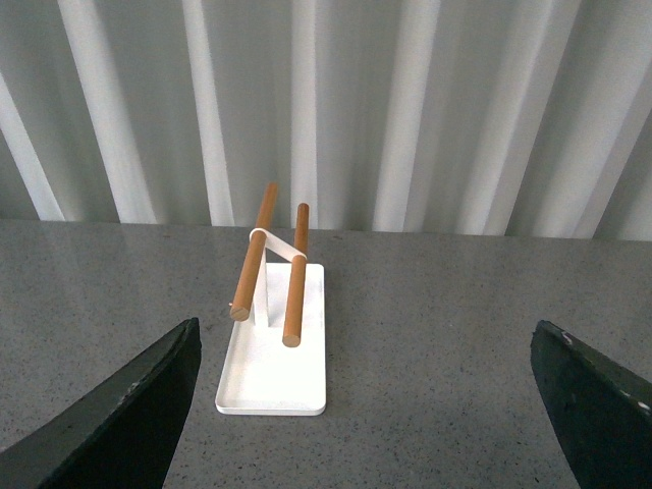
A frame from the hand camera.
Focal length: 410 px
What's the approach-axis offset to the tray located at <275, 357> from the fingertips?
0.255 m.
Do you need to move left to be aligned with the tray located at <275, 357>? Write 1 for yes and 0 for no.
1
